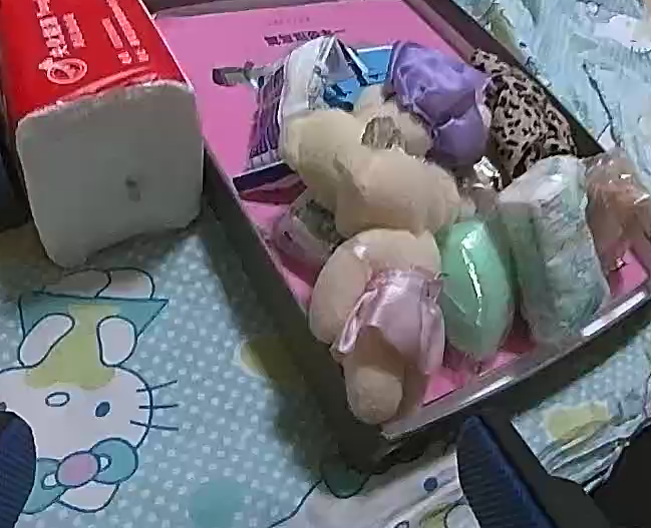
Q1. Which has more distance from the camera: point (381, 62) or point (227, 410)?
(A) point (381, 62)
(B) point (227, 410)
A1. A

Q2. Depth reading at point (54, 454)?
(A) 21.6cm
(B) 5.4cm
(C) 13.6cm
(D) 8.6cm
A2. A

Q3. I need to know if point (10, 428) is closer than 20cm to the camera.
(A) Yes
(B) No
A3. A

Q4. Compute the depth of point (582, 17) in camera coordinates.
(A) 22.8cm
(B) 49.8cm
A4. B

Q5. what is distance between point (175, 150) and point (54, 454)
(A) 6.5cm
(B) 3.1cm
(C) 1.5cm
(D) 13.4cm
A5. D

Q6. the depth at point (175, 150)?
(A) 25.0cm
(B) 5.2cm
(C) 11.4cm
(D) 54.4cm
A6. A

Q7. Is it more than 20cm from the camera to point (483, 393)?
(A) No
(B) Yes
A7. B

